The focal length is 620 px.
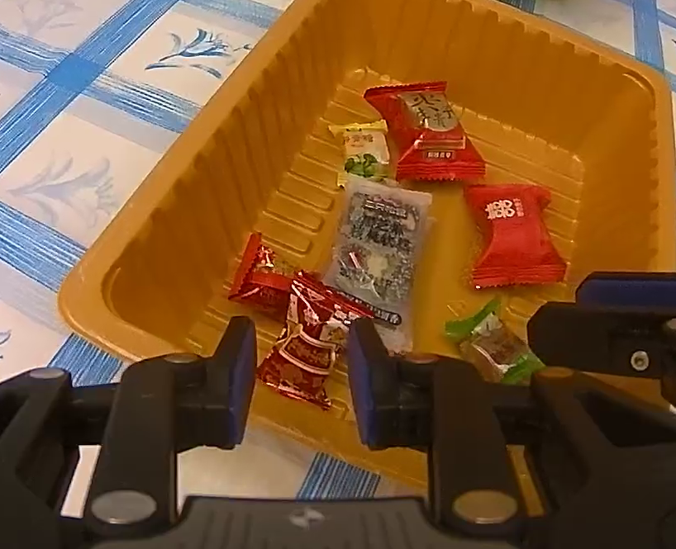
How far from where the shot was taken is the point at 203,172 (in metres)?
0.233

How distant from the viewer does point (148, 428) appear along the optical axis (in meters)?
0.080

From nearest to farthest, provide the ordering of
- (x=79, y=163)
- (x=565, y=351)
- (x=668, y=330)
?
(x=668, y=330) < (x=565, y=351) < (x=79, y=163)

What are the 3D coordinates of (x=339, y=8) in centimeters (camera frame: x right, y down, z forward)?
(0.2, -14.7, 31.9)

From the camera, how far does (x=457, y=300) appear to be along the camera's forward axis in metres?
0.285

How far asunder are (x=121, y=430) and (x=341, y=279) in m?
0.182

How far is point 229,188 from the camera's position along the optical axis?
0.257m

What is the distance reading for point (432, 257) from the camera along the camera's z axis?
29.5 cm

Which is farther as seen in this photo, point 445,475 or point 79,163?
point 79,163

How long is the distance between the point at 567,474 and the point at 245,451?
17.6cm

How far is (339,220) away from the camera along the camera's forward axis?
0.275m

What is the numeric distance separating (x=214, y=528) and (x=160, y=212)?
0.170 meters

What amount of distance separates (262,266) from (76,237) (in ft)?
0.308

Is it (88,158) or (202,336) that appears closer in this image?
(202,336)

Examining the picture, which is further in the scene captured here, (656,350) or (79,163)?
(79,163)

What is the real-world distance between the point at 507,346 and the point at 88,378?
17.6 cm

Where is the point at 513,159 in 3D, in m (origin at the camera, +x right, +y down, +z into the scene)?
(0.102, -0.064, 0.341)

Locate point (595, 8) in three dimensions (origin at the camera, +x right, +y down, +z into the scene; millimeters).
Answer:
(221, -215, 451)

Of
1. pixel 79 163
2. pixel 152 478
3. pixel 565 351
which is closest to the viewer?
pixel 152 478

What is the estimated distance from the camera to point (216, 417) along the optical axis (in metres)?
0.104

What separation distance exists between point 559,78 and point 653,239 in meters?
0.128

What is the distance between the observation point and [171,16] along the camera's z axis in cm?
36.3

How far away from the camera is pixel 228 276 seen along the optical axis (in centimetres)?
27.3
